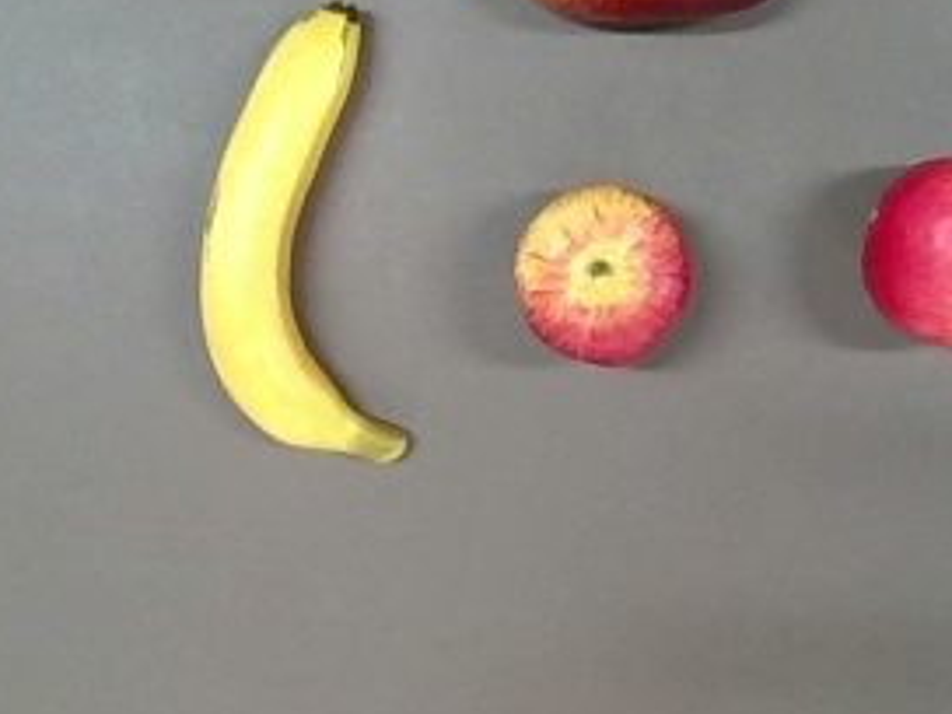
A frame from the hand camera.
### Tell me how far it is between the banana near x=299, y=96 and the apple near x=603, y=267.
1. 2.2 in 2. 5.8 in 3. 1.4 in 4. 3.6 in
2

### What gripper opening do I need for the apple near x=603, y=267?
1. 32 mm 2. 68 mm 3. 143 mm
2

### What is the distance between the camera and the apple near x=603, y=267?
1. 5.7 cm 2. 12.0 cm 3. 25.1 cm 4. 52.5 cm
4

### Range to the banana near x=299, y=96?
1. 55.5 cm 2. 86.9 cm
1

